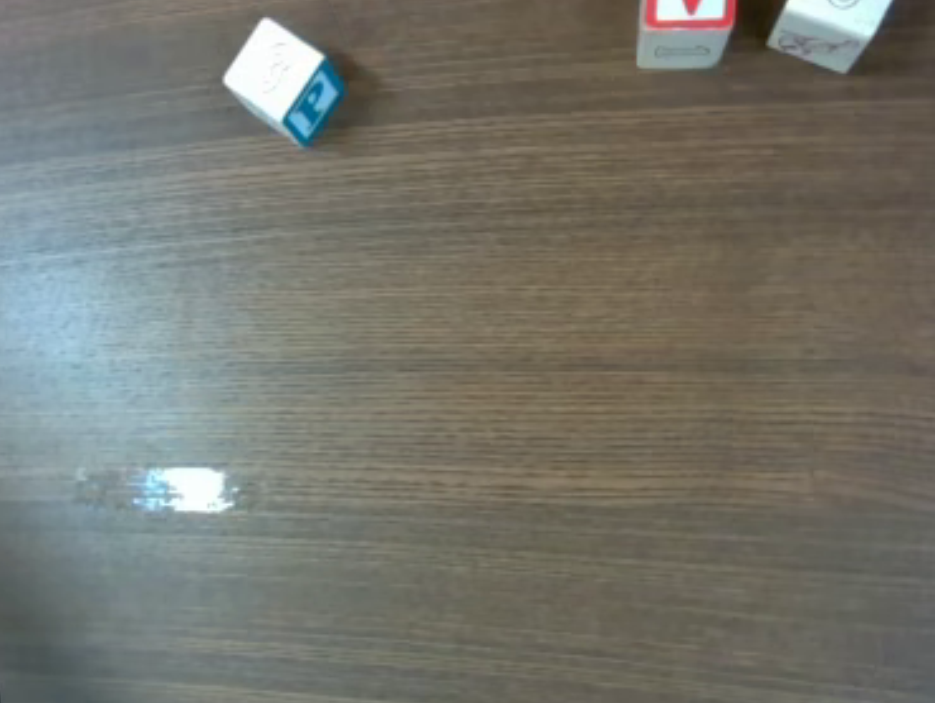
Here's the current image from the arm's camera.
Query: Which way should the cream cube @ (698, 36) slide to get farther from the centre of the photo, left or right?
Result: right
Query: In a pixel editor, which arrow, right or left, would you hold to drag a marker placed on the cream cube @ (698, 36) over to the blue-marked cube @ (284, 79)?
Result: left
